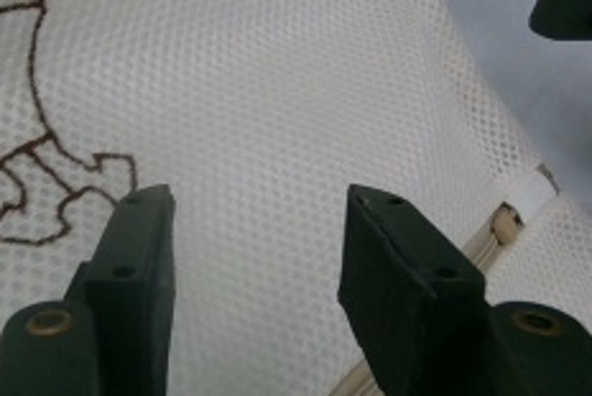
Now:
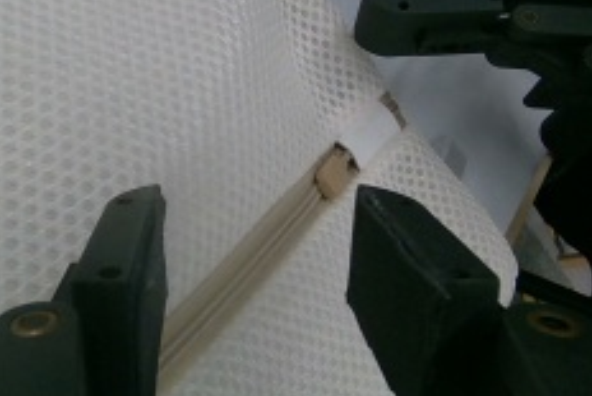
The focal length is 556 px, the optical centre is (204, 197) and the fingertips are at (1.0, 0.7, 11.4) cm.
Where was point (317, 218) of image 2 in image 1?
[496, 259]
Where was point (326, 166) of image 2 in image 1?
[499, 219]
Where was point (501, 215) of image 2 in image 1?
out of view
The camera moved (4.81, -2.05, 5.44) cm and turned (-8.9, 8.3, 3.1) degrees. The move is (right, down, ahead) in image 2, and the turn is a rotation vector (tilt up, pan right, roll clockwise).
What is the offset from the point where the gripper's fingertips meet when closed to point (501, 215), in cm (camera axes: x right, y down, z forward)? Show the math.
Match in image 1: out of view, so can't triangulate
Depth by eye ~ 24.9 cm
Right of the camera = (x - centre x) * depth / focal length = (501 - 204) * 24.9 / 556 = 13.3 cm
Down from the camera = (y - centre y) * depth / focal length = (215 - 197) * 24.9 / 556 = 0.8 cm
From the fingertips = (right, down, depth) - fingertips = (13.3, 0.8, 24.9) - (1.0, 0.7, 11.4) = (12.3, 0.1, 13.5) cm
If I closed now, would that point be between the fingertips? no
